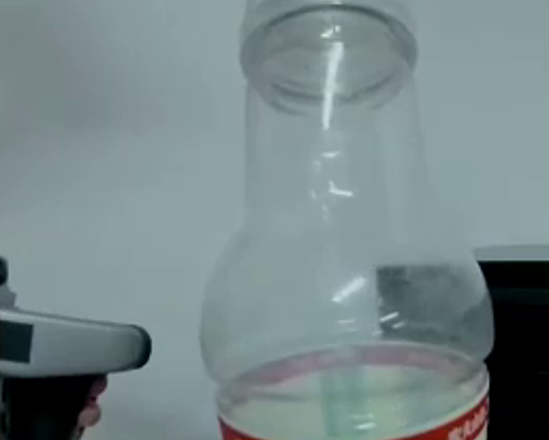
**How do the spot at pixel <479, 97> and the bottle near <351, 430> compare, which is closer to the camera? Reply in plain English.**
Of the spot at pixel <479, 97> and the bottle near <351, 430>, the camera is closer to the bottle near <351, 430>.

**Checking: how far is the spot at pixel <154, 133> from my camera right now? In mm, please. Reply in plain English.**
The spot at pixel <154, 133> sits 569 mm from the camera.

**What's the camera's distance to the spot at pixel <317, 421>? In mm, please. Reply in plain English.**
Measured from the camera, the spot at pixel <317, 421> is 43 mm away.

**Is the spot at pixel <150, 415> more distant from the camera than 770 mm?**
Nope.

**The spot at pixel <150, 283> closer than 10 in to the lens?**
Nope.

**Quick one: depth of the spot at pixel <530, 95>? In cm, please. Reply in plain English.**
The z-distance from the camera to the spot at pixel <530, 95> is 44.2 cm.

